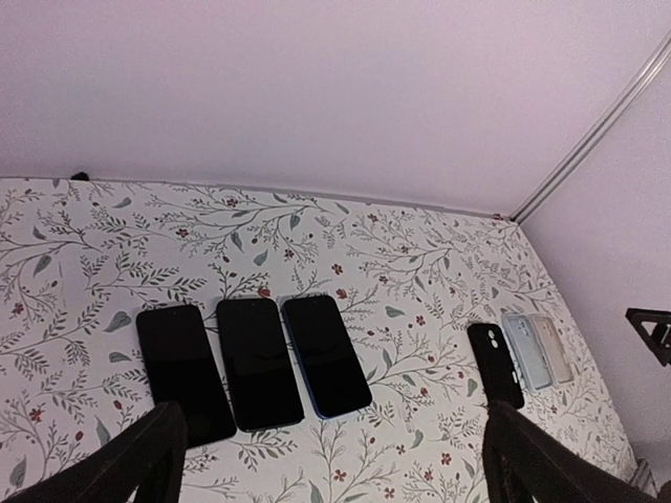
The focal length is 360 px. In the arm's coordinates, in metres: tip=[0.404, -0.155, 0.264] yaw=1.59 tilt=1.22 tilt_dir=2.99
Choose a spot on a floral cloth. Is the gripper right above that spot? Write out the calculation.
Floral cloth: at (94, 254)
Spot straight below the gripper: (212, 476)
Gap right in the image ≈ -0.179 m
Gap up in the image ≈ 0.203 m
Image right, in the arm's axes = (cos(yaw), sin(yaw)) = (cos(1.59), sin(1.59)) = (-0.019, 1.000)
Image up, in the arm's axes = (-sin(yaw), cos(yaw)) = (-1.000, -0.019)
Move = gap right × image right + gap up × image up = -0.179 × (-0.019, 1.000) + 0.203 × (-1.000, -0.019) = (-0.200, -0.183) m
New position = tip + move = (0.404, -0.155) + (-0.200, -0.183) = (0.204, -0.338) m
Distance to move = √((-0.200)² + (-0.183)²) = 0.271 m
Lined up (within 0.02 m)? 0.271 ≥ 0.02, so no
